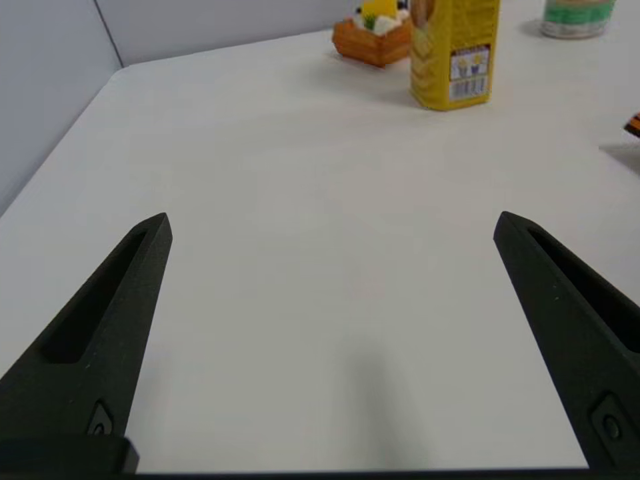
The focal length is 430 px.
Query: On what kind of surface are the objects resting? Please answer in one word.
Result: Table
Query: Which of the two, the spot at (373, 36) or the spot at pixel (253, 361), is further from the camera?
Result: The spot at (373, 36)
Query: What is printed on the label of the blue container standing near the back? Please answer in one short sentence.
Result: The container standing near the back is yellow rather than blue, and its label shows small pictures and a barcode.
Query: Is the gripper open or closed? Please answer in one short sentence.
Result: The gripper is open.
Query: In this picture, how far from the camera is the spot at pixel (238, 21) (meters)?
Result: 0.59 m
